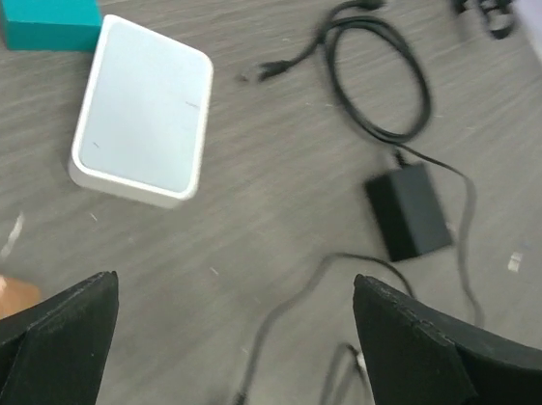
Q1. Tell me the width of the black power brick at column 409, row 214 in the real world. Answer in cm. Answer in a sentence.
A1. Edge to edge, the black power brick at column 409, row 214 spans 5.0 cm.

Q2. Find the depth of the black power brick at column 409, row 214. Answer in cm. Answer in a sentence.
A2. The camera is separated from the black power brick at column 409, row 214 by 31.4 cm.

